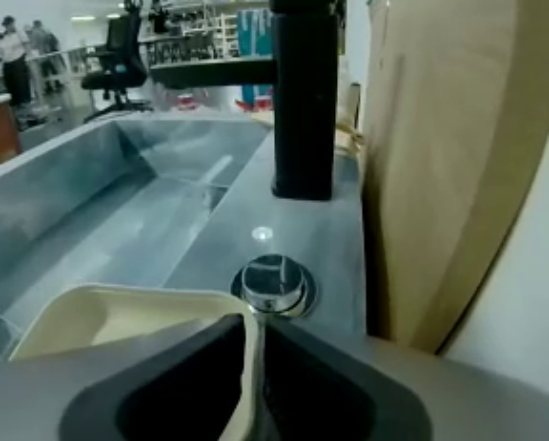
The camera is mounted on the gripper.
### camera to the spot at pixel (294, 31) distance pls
17.4 cm

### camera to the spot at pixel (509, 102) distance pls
6.8 cm

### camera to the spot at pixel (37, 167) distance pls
36.6 cm

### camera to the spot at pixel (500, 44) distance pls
6.6 cm

